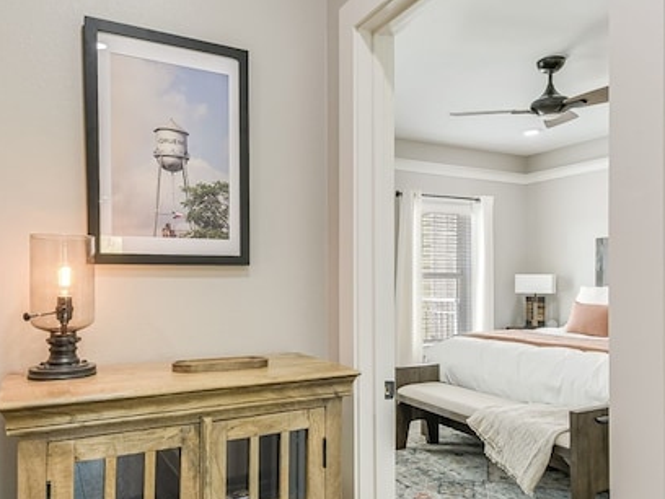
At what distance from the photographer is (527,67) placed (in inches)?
150

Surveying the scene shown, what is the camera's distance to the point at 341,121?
5.66 feet

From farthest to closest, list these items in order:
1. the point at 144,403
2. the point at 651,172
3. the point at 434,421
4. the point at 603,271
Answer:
the point at 603,271, the point at 434,421, the point at 144,403, the point at 651,172

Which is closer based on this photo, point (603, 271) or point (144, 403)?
point (144, 403)

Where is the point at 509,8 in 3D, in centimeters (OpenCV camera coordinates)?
(95, -128, 298)

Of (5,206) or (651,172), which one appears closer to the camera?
(651,172)

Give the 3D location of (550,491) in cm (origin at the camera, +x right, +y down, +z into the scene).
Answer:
(132, 147, 317)

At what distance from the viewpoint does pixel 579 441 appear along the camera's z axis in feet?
8.38

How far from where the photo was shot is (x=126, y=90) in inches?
60.0

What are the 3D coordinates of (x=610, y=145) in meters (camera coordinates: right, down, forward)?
(0.47, -0.17, 0.92)

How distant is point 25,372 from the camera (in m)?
1.35

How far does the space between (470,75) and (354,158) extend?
105 inches

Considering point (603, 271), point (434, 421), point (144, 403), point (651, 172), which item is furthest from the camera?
point (603, 271)

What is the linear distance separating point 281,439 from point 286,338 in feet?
1.50

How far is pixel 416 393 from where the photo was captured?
390 centimetres

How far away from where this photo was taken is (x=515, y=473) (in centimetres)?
280

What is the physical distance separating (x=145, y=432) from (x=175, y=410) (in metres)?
0.08

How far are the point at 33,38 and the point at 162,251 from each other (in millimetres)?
636

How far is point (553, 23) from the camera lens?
10.3 feet

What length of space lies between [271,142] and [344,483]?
43.6 inches

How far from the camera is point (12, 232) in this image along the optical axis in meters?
1.38

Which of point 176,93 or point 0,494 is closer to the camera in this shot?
point 0,494

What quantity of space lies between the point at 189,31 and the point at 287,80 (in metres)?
0.33
